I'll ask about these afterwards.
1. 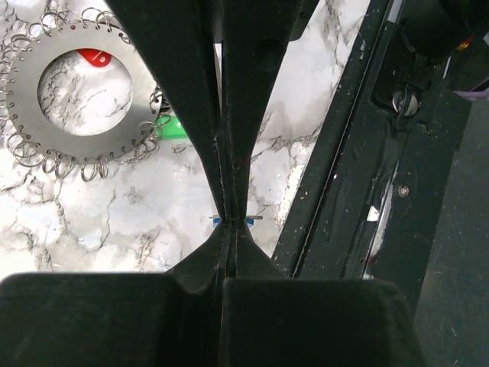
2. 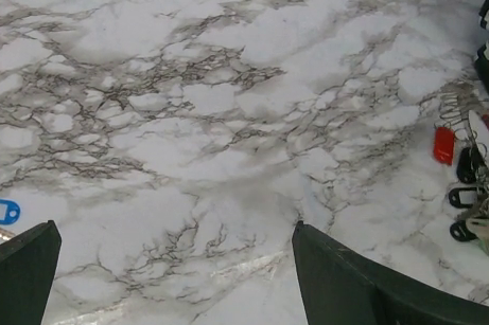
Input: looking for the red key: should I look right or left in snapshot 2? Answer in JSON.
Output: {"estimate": "right"}
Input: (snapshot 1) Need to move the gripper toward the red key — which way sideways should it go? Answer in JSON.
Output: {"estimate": "left"}
